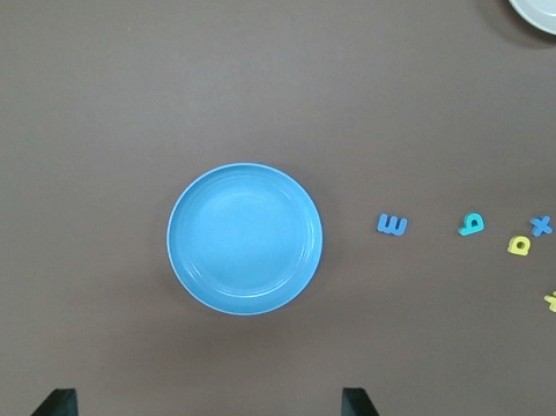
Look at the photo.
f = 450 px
Tell me the distance from the viewpoint to the blue plate.
around 0.586 m
Would you mind estimating how wide the blue plate is?
around 0.197 m
